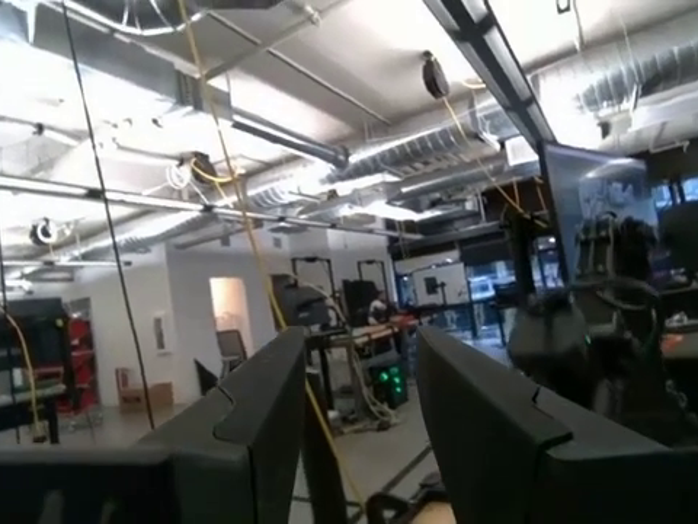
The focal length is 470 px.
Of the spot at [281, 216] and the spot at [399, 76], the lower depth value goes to the spot at [399, 76].
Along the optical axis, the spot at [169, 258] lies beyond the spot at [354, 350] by 1.08 metres.
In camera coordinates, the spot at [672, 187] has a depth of 5.06 metres.
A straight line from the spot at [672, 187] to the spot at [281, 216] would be 4.35 metres long.
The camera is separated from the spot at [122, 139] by 3.80 metres.
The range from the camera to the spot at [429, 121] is 4.62 metres.
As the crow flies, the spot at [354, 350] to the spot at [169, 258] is 2.94 metres.
